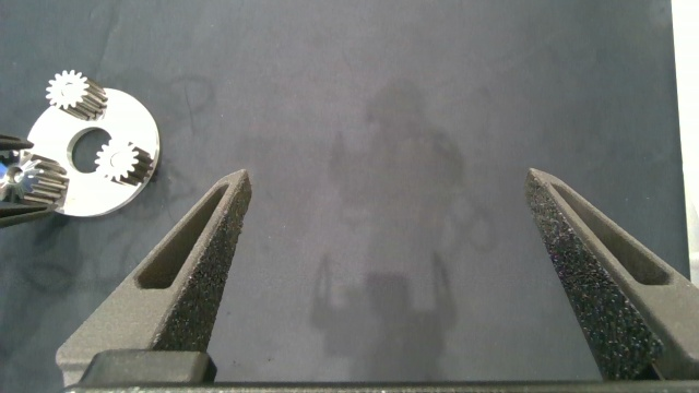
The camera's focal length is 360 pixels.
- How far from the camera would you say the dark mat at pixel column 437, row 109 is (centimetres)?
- 36.8 centimetres
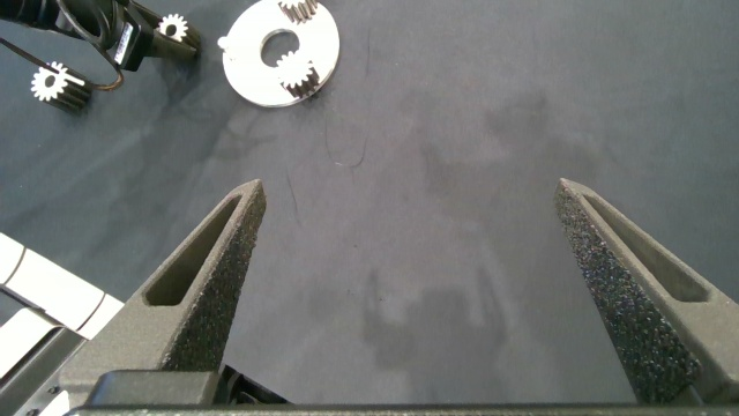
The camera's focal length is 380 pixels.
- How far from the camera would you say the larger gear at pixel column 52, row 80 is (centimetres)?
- 44.6 centimetres
